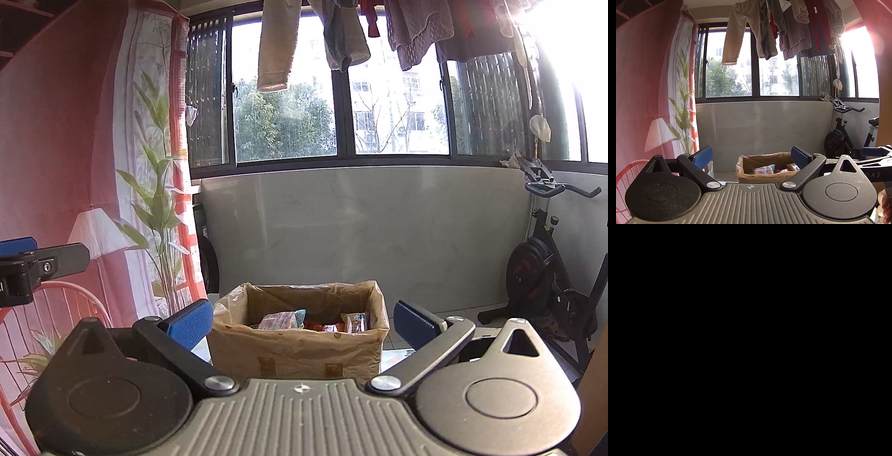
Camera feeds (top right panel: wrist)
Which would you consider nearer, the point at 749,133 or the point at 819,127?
the point at 749,133

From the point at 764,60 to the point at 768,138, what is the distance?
115.0cm

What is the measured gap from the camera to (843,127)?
4.761ft

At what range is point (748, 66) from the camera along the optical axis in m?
1.776

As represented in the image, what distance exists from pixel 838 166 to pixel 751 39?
6.772ft

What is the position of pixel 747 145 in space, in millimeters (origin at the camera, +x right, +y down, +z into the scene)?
(-49, 382, 1720)

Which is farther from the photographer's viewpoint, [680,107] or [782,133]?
[782,133]

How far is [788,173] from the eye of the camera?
1.386 ft

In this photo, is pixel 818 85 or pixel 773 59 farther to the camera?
pixel 818 85

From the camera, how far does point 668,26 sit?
1.428ft

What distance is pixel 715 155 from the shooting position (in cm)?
165.8

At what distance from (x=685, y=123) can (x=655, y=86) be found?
14.39 inches

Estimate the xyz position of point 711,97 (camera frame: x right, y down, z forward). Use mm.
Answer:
(-557, -268, 1722)

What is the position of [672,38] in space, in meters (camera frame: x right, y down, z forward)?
(-0.430, -0.431, 0.509)

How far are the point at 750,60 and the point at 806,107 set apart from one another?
108.9 cm

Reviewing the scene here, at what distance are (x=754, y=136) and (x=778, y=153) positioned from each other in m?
1.109

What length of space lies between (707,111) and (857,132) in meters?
2.151

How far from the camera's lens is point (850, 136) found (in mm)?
1547

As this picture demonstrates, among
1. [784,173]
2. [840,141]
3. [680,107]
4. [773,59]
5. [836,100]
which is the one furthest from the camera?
[773,59]

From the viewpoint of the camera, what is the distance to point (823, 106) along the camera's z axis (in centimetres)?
187.3

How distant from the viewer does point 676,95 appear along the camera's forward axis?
640 mm

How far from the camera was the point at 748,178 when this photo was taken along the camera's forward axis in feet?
1.379

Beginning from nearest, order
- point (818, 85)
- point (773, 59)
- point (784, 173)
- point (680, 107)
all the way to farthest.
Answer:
point (784, 173) → point (680, 107) → point (773, 59) → point (818, 85)
